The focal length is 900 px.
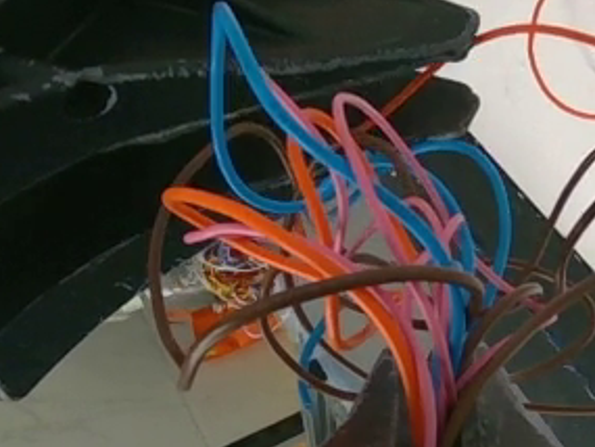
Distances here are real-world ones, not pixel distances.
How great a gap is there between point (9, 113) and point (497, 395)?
9.7 cm

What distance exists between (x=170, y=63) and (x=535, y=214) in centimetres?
26.7

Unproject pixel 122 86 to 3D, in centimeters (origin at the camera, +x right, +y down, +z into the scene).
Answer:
(-3.0, -2.4, 16.8)

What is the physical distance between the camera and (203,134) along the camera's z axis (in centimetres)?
20.5

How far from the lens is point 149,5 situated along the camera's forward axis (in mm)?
194

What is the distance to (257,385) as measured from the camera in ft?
10.07

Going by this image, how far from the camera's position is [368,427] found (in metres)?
0.10

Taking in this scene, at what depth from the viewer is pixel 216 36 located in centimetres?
17.3

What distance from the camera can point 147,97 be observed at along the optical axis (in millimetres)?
171

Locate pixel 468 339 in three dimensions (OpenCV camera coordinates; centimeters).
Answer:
(2.4, 1.6, 12.3)

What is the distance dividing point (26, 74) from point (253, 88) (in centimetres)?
3.9

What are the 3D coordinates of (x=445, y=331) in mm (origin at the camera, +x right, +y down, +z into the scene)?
(20, 15, 121)

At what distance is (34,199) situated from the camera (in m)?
0.19

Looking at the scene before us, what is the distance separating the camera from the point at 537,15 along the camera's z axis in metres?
0.35

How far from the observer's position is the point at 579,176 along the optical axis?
35.1cm
